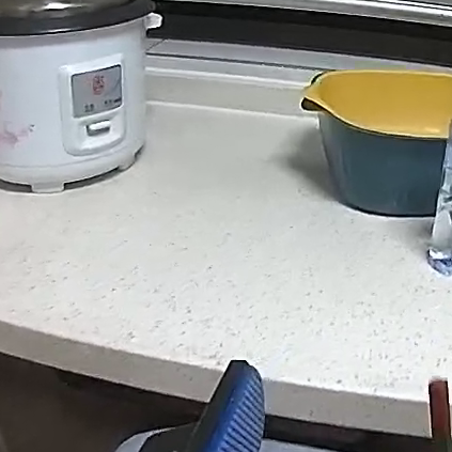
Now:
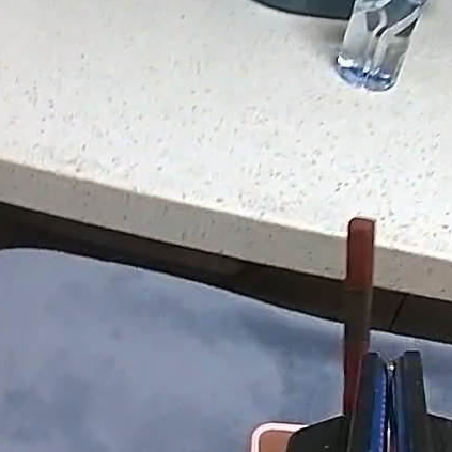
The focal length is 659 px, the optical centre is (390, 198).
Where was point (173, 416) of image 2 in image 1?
out of view
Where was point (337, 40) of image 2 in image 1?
[426, 235]
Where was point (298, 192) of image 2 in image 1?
[405, 370]
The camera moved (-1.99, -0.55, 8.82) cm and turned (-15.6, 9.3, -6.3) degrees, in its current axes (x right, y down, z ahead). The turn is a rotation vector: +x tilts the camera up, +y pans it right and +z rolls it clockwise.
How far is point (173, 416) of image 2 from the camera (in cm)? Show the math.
Match in image 1: out of view, so can't triangulate
Depth by eye ≈ 34.9 cm
